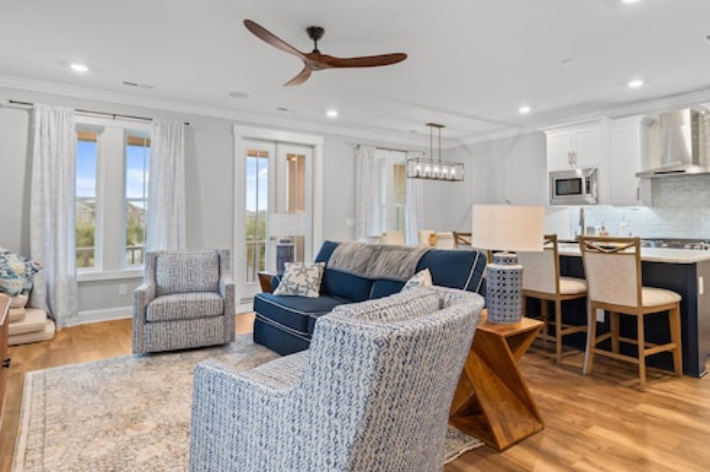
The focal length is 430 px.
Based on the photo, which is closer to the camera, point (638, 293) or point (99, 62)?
point (638, 293)

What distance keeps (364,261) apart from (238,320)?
2.22 metres

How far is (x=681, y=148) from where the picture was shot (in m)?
4.64

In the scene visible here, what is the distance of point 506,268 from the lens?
238 centimetres

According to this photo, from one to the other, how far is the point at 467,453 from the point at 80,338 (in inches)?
157

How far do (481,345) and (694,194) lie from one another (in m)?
4.44

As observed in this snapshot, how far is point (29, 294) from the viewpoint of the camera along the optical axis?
4.75 metres

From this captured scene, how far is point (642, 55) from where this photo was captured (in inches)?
147

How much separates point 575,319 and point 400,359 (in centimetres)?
325

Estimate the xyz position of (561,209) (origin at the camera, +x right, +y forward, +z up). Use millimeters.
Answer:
(3098, 6302, 404)

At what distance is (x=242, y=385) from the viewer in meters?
1.62

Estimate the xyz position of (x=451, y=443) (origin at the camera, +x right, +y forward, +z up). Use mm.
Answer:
(515, 2296, -1101)

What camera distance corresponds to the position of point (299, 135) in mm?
6427

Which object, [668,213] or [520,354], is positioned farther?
[668,213]

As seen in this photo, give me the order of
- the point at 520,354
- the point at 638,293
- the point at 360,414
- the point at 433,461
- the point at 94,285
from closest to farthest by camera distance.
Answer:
the point at 360,414
the point at 433,461
the point at 520,354
the point at 638,293
the point at 94,285

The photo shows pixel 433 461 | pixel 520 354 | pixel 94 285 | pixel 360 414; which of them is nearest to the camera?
pixel 360 414

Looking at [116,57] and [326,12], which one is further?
[116,57]

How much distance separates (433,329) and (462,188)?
687 cm

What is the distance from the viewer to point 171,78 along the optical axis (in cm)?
462

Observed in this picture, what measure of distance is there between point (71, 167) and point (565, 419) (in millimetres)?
5236

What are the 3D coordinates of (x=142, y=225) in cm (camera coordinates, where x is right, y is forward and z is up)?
(-258, 545, 14)

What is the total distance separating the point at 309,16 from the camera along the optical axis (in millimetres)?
3131

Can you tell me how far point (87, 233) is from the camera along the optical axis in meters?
5.20
